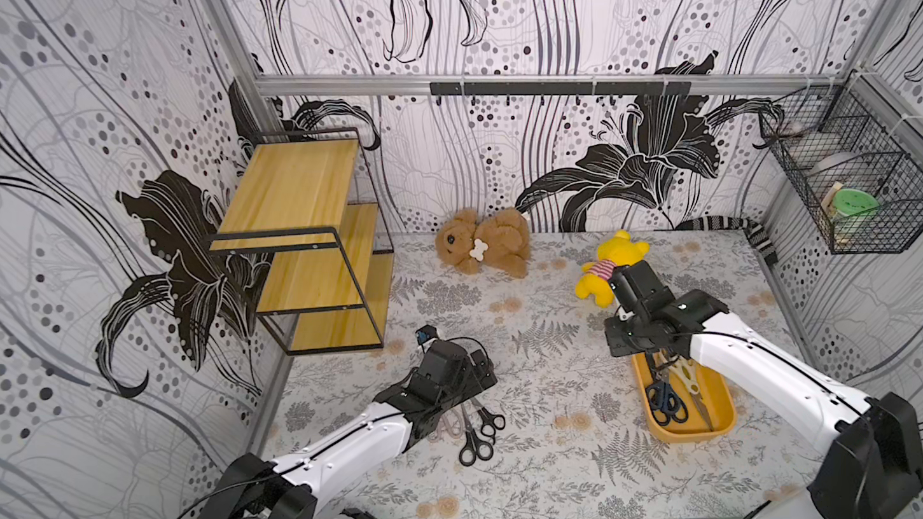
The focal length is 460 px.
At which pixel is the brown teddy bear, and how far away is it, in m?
(500, 244), 1.080 m
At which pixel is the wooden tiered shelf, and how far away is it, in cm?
(312, 203), 80.8 cm
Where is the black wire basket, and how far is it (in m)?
(871, 184), 0.828 m
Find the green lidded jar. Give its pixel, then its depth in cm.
(849, 201), 81.2 cm
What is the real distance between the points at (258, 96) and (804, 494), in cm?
112.4
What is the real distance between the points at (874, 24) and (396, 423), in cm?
106.8
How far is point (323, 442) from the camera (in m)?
0.515
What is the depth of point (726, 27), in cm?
87.7
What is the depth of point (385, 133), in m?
1.041
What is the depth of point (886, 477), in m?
0.455
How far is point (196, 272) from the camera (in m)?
0.796
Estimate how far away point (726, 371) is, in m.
0.548
